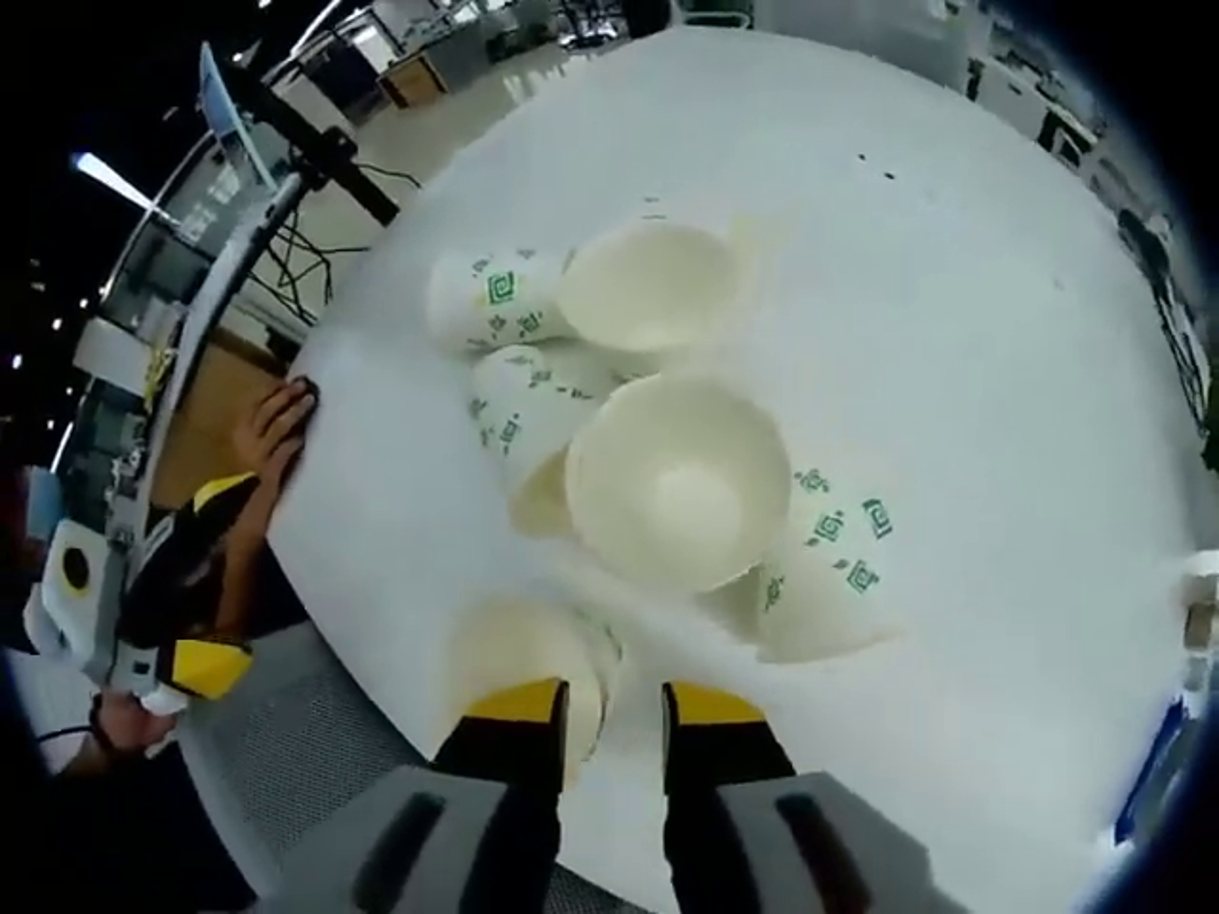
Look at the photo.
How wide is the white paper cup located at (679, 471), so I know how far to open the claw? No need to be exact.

about 71 mm

